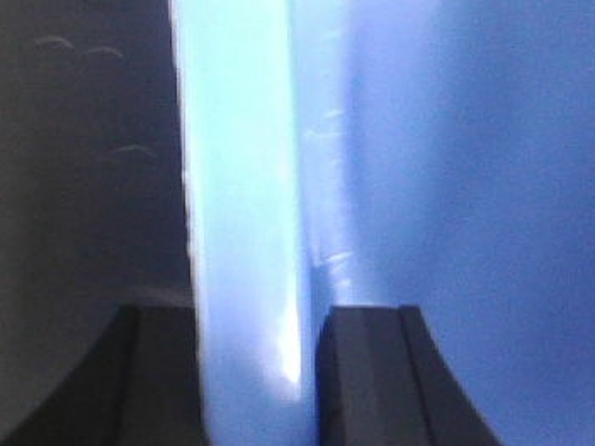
Depth of pixel <463, 360> from the viewer?
Options: 6 cm | 17 cm | 10 cm

17 cm

Range to pixel <259, 118>?
Options: 9 cm | 14 cm

9 cm

Guess how far pixel <289, 411> is from the lens.
Options: 9 cm | 7 cm

9 cm

I'd like to know the distance between pixel <485, 227> and pixel <259, 118>.
Options: 9 cm | 6 cm

9 cm

What's the camera depth reading for pixel <327, 67>?
Options: 11 cm | 8 cm | 16 cm | 23 cm

16 cm

